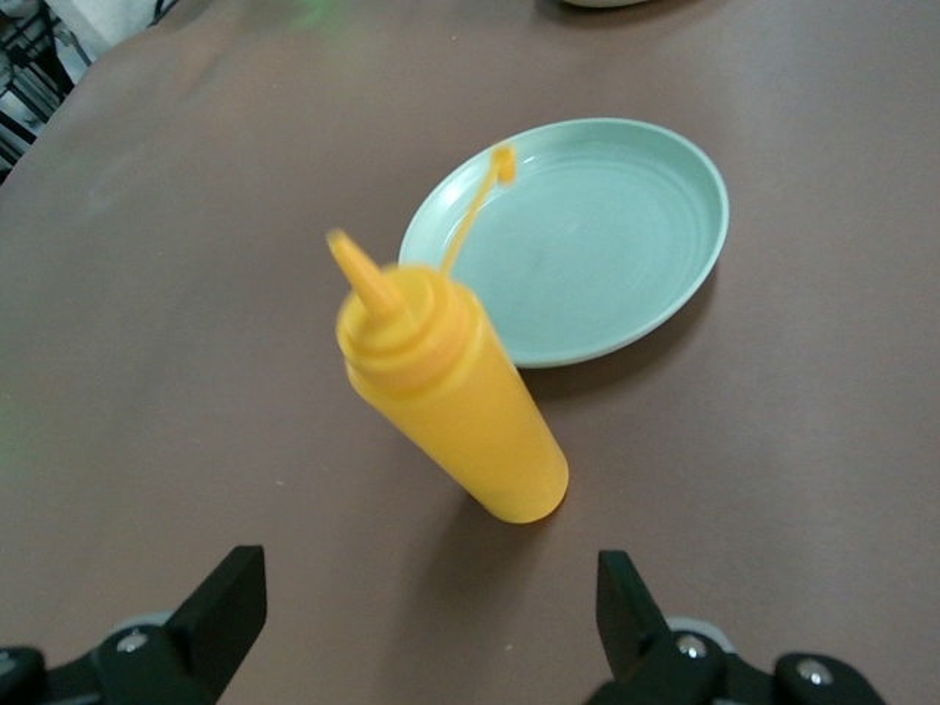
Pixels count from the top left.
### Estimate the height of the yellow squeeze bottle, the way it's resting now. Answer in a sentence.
In this pose, the height of the yellow squeeze bottle is 0.163 m.

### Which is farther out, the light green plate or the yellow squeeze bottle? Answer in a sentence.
Ranking the light green plate and the yellow squeeze bottle by depth, the farther comes out as the light green plate.

